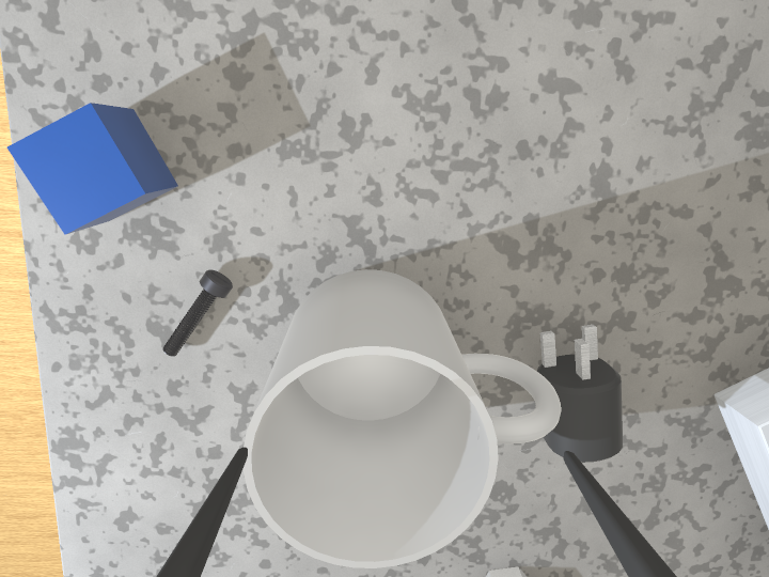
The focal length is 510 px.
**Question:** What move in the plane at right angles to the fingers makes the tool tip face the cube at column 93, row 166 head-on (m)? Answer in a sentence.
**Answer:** Depth aside, aligning with the cube at column 93, row 166 needs a move of 0.125m left and 0.088m up.

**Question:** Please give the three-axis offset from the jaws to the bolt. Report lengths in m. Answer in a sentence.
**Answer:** Measured from the fingertips in the gripper frame, the bolt lies 0.099m left, 0.017m up and 0.100m forward.

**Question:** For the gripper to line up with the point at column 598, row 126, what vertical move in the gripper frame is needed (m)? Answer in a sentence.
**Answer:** In the tool frame, the up-or-down offset from the tool line to the point at column 598, row 126 is 0.105m up.

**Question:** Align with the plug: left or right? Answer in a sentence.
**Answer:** In this image, the plug sits on the gripper's right.

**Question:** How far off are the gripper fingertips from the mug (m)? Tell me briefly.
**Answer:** Distance from the fingertips to the mug: 0.115m.

